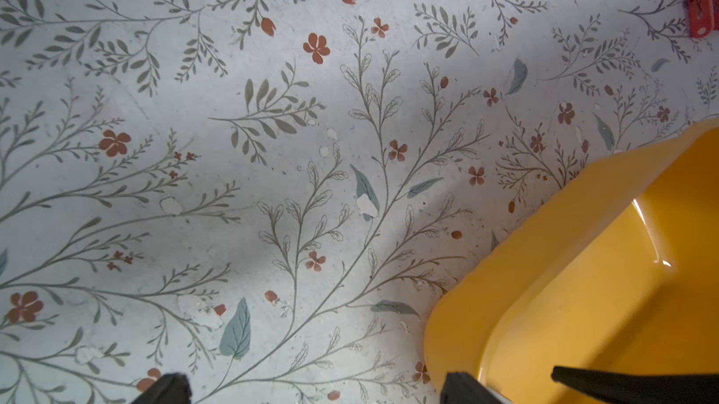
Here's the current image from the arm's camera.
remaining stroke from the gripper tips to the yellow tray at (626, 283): 131 millimetres.
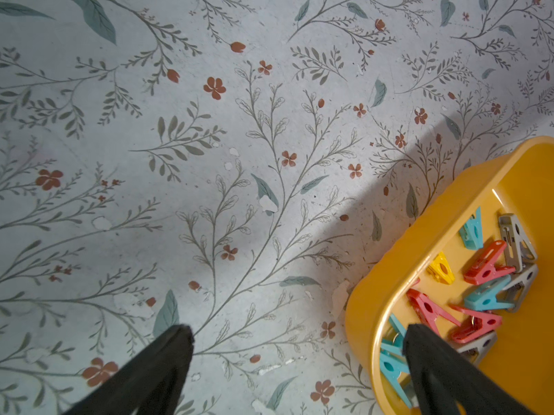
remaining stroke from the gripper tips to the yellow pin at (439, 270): 104 millimetres.
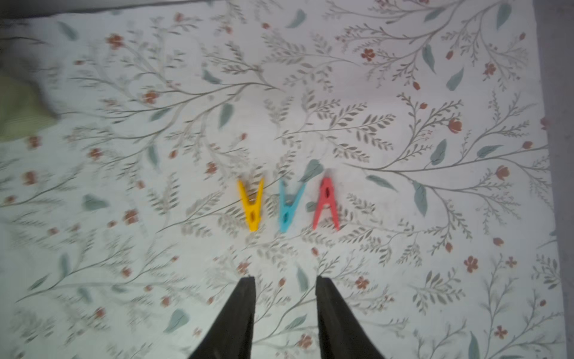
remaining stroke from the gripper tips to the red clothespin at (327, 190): 133 millimetres.
